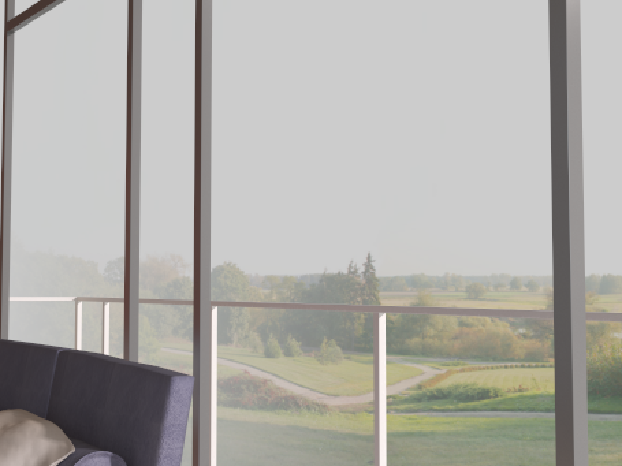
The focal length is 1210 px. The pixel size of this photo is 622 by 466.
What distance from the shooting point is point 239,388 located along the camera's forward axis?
2344cm

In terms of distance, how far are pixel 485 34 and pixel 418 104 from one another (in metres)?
1.81

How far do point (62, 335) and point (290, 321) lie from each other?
464cm

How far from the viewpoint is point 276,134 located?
2354 centimetres

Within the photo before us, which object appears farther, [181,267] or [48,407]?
[181,267]

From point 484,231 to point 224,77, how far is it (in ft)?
19.2

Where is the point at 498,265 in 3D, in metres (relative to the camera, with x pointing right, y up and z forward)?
(3.46, -0.60, 22.78)

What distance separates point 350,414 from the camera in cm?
2308

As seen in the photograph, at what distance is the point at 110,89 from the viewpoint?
79.1 feet

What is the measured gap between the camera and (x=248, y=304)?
16.7 ft

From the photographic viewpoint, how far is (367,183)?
76.2 ft

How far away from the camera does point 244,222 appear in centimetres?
2356

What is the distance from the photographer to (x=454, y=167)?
22982 mm

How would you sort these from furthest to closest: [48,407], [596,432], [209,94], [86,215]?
[86,215]
[596,432]
[209,94]
[48,407]

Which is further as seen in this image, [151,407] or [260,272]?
[260,272]

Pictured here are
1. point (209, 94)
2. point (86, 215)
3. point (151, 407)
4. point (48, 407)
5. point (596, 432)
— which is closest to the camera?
point (151, 407)

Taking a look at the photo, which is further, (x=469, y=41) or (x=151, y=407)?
(x=469, y=41)

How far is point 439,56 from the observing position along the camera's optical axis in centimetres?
2312

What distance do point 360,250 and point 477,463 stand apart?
14.7 feet

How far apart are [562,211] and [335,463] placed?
69.6 ft

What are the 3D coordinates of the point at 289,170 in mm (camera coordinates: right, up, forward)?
(-429, 1220, 23464)

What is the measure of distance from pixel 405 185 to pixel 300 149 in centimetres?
215

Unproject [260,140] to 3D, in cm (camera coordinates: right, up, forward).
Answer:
(-99, 181, 2358)
